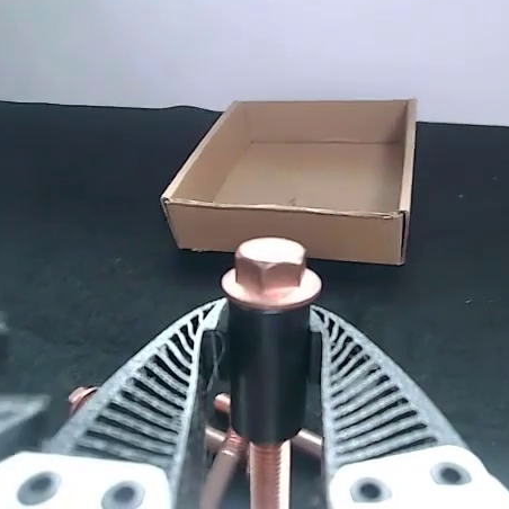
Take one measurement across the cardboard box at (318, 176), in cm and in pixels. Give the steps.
True span ~ 16.3 cm
Endpoints: (183, 166), (412, 183)
Apparent span = sqrt((412 - 183)**2 + (183 - 166)**2) = 230 px
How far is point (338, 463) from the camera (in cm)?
8.2
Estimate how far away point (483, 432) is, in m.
0.23
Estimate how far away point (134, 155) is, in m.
0.51
